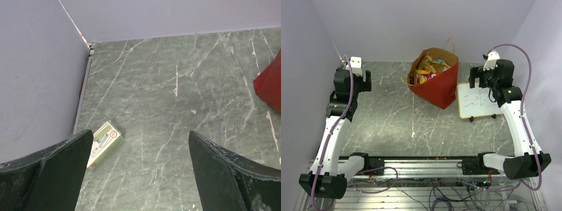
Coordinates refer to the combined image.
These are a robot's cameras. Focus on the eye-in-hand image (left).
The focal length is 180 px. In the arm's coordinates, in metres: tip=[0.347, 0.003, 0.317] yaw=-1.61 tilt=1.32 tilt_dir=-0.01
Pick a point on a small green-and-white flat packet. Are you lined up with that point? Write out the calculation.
Small green-and-white flat packet: pixel (105, 141)
Where the gripper would land if lowered vertically: (167, 176)
Offset right in the image: about -0.145 m
Offset up in the image: about 0.077 m
Image right, in the arm's axes = (cos(yaw), sin(yaw)) = (cos(-1.61), sin(-1.61)) = (-0.039, -0.999)
Image up, in the arm's axes = (-sin(yaw), cos(yaw)) = (0.999, -0.039)
Move = offset right * image right + offset up * image up = -0.145 * (-0.039, -0.999) + 0.077 * (0.999, -0.039) = (0.083, 0.142) m
New position = tip + move = (0.347, 0.003) + (0.083, 0.142) = (0.430, 0.145) m
Distance to move = sqrt(0.083^2 + 0.142^2) = 0.164 m
Lined up (within 0.02 m)? 0.164 >= 0.02, so no
